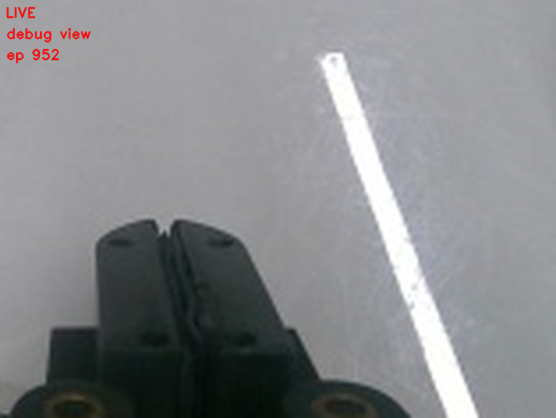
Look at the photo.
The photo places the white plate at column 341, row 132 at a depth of 16.9 centimetres.
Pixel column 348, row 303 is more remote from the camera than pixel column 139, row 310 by 6.5 centimetres.
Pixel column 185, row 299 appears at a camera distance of 9.0 centimetres.
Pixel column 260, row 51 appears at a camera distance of 17.2 centimetres.
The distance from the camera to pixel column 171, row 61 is 16.6 centimetres.
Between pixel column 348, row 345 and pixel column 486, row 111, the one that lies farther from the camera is pixel column 486, row 111.
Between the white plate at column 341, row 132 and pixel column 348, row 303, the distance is 3.9 centimetres.
